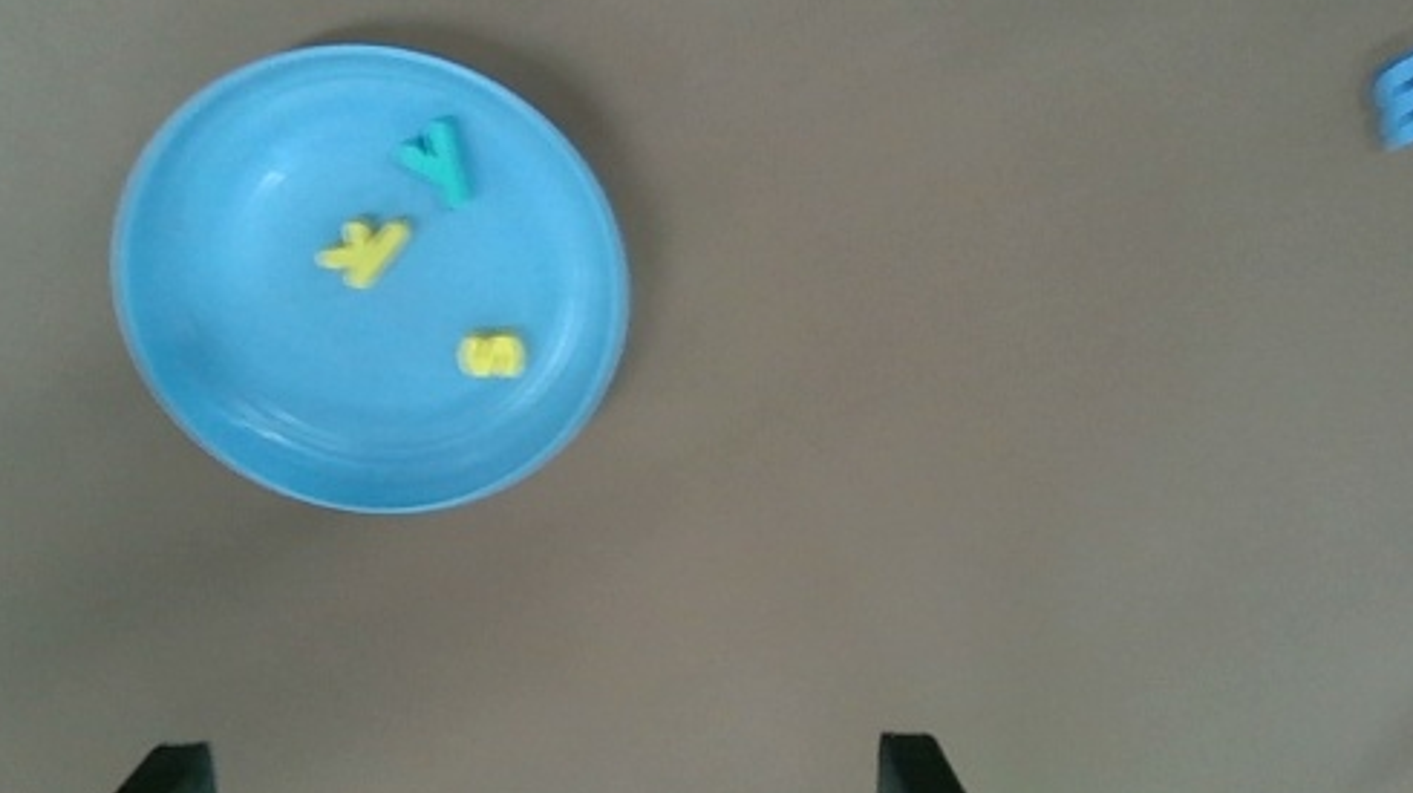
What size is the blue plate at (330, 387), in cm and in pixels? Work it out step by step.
Physical size ≈ 19.9 cm
Edges: (113, 279), (627, 279)
Apparent size = 627 - 113 = 514 px
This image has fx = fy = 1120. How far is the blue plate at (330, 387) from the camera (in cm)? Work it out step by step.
Depth = focal length · physical size / apparent size = 1120 · 19.9 / 514 = 43.4 cm
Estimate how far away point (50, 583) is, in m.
0.51
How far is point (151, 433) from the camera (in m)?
0.48
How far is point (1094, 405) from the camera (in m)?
0.51
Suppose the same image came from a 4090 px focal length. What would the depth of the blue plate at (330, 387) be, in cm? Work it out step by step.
Depth = focal length · physical size / apparent size = 4090 · 19.9 / 514 = 158.3 cm
